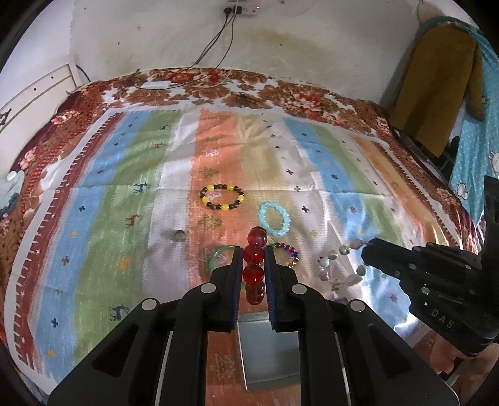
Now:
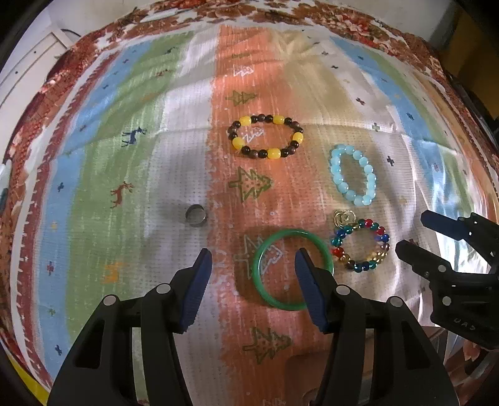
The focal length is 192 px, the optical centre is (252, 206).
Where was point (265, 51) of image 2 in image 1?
[229, 136]
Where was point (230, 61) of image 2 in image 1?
[204, 143]
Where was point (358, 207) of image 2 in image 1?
[276, 236]
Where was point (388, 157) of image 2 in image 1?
[304, 207]
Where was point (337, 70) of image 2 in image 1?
[278, 149]
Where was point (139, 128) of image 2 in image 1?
[145, 183]
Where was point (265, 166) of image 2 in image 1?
[220, 214]
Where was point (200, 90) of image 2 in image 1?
[184, 165]
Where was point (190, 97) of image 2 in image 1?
[178, 169]
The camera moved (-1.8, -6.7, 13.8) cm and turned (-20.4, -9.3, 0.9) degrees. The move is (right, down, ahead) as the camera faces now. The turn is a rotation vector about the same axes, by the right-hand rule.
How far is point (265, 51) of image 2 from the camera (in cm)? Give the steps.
In image 1: (229, 136)
Lens distortion: too large to triangulate
Estimated depth ≈ 28.4 cm
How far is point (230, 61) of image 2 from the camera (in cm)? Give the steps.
In image 1: (204, 143)
Lens distortion: too large to triangulate
Estimated depth ≈ 26.3 cm
